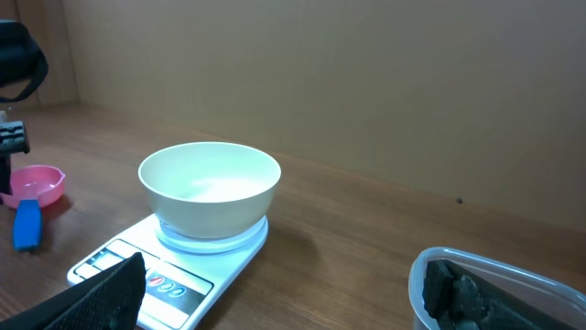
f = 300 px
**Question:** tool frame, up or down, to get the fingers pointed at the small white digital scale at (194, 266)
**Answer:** Move the gripper down.

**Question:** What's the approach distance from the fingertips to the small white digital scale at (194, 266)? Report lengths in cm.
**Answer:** Around 17.2 centimetres forward.

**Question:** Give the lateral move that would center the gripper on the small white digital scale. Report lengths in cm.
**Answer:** From here, 10.4 centimetres to the left.

